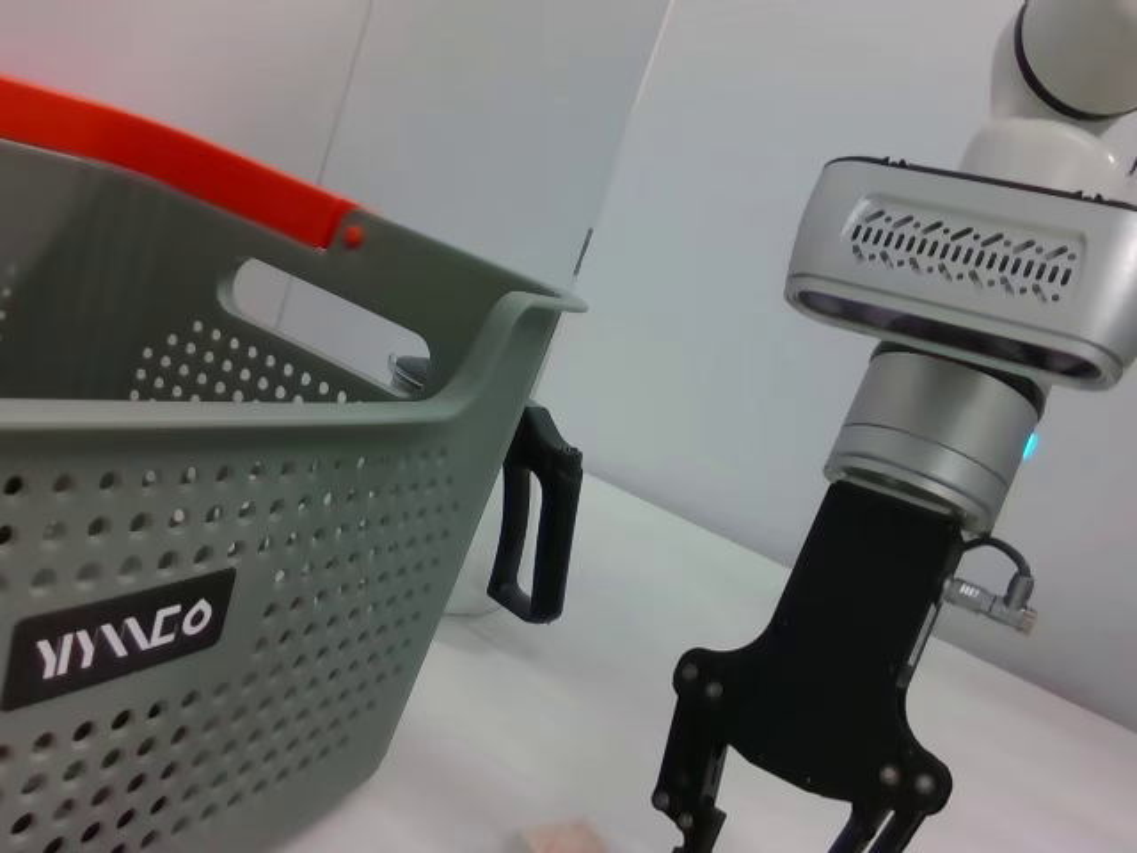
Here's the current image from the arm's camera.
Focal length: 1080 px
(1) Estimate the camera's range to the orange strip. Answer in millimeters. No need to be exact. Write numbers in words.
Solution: Four hundred forty-three millimetres
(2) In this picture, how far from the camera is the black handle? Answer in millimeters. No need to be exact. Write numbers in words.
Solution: Five hundred thirty-five millimetres
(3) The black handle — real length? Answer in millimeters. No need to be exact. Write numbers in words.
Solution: One hundred five millimetres
